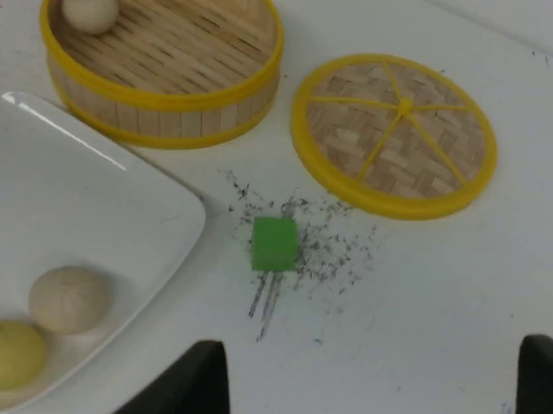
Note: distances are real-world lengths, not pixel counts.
<question>What's the spatial distance between pixel column 453, row 320 and pixel column 356, row 43?</question>
<answer>0.366 m.</answer>
<question>How far is pixel column 247, row 44 from me, looking through this camera?</question>
<answer>0.637 m.</answer>
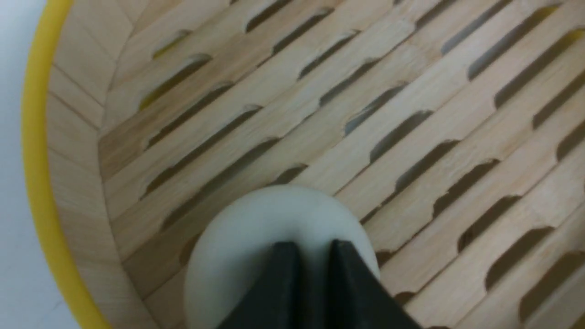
<question>What's the spatial distance between pixel column 216, row 301 and pixel column 168, row 171?</question>
<answer>0.058 m.</answer>
<question>How far is pixel column 196, row 138 from me, looking through this camera?</question>
<answer>0.148 m.</answer>
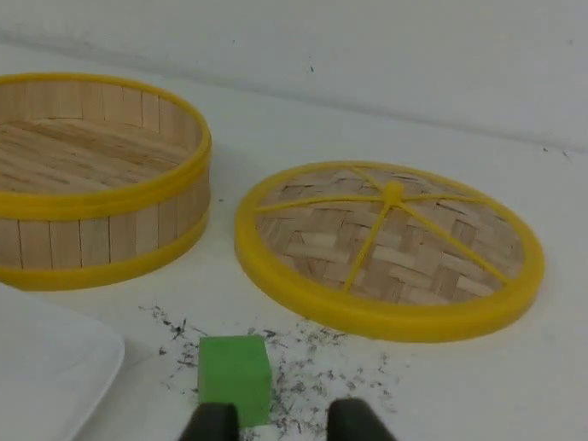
<question>What's the spatial distance between pixel column 358, row 225 and pixel column 585, row 66?</question>
<answer>0.323 m.</answer>
<question>How far is pixel column 585, row 66 from me, looking through this camera?</question>
<answer>0.727 m.</answer>
